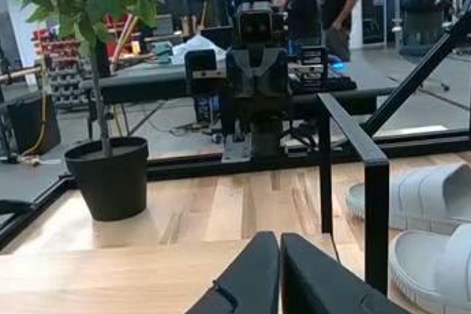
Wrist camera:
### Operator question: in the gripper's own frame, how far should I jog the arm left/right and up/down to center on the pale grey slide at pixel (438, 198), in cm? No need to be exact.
Right: 20 centimeters and down: 13 centimeters.

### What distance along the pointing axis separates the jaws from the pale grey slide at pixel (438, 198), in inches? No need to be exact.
Roughly 13 inches.

